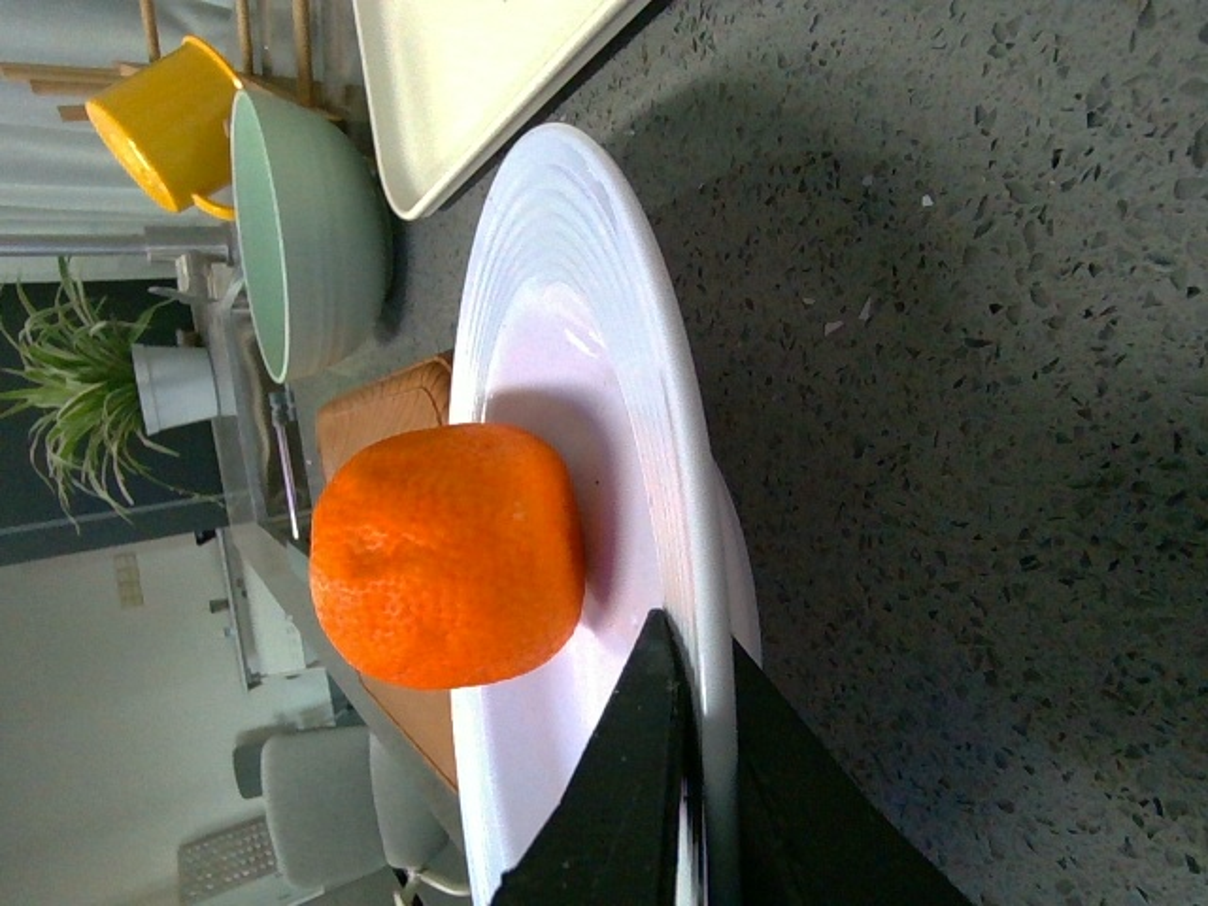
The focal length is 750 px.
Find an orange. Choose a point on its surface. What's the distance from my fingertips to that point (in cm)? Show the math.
Where the fingertips would meet: at (664, 631), depth ≈ 10.0 cm
Orange: at (448, 555), depth ≈ 15.9 cm
Forward = object depth - fingertip depth = 15.9 - 10.0 = 5.9 cm
Right of the fingertips ≈ -4.1 cm
Down from the fingertips ≈ -0.3 cm
Distance = sqrt(forward^2 + right^2 + down^2) = sqrt(5.9^2 + (-4.1)^2 + (-0.3)^2) = 7.2 cm
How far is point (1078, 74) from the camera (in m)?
0.098
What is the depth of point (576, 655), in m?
0.200
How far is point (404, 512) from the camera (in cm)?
16.1
